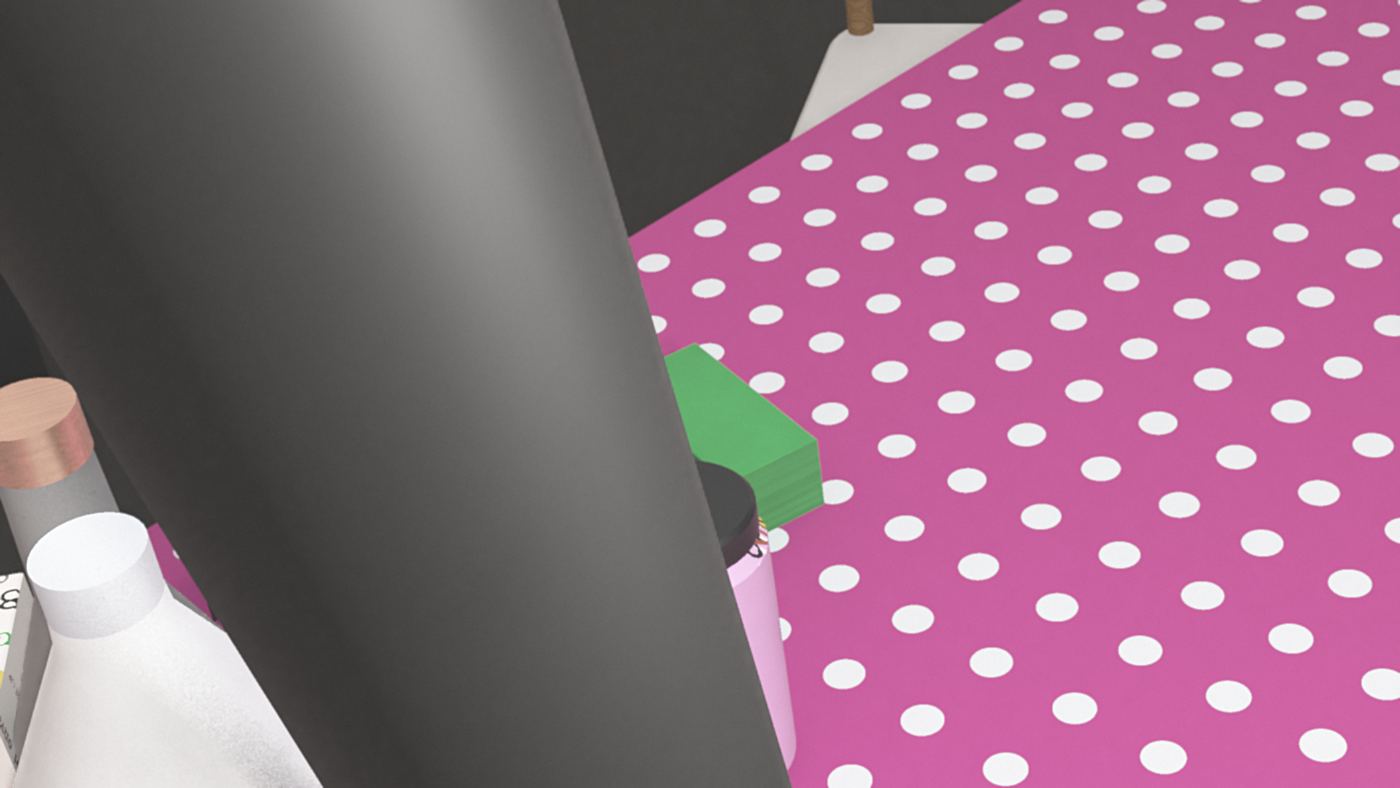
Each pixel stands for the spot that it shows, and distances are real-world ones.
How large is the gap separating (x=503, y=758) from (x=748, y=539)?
51.2cm

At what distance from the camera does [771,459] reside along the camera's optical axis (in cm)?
98.5

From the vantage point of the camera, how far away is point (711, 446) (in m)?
0.999

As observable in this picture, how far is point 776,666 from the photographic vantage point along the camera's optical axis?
843 millimetres

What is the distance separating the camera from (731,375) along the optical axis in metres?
1.042

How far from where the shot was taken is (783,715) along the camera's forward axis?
0.858 meters

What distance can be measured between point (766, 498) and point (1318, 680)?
255 mm

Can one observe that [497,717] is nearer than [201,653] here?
Yes

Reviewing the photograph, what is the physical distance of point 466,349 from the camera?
240mm

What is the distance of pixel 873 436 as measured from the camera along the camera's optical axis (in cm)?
105.3

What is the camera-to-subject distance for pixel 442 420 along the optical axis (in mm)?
244

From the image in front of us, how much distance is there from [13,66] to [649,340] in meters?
0.104

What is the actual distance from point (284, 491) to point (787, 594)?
2.391 ft

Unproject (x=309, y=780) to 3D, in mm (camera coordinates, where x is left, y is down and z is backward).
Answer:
(103, 101, -572)

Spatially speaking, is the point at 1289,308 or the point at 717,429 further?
the point at 1289,308

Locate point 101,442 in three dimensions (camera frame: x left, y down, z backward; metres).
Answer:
(0.744, 0.060, -2.711)

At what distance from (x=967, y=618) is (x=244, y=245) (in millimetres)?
749

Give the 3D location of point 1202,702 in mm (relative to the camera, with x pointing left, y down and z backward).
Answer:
(-203, 125, -882)

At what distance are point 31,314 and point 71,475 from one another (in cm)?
39.3

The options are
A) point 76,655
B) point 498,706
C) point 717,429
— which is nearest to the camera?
point 498,706

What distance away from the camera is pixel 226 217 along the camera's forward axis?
0.214m

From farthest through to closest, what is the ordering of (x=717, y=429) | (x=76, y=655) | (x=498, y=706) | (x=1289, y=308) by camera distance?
(x=1289, y=308)
(x=717, y=429)
(x=76, y=655)
(x=498, y=706)
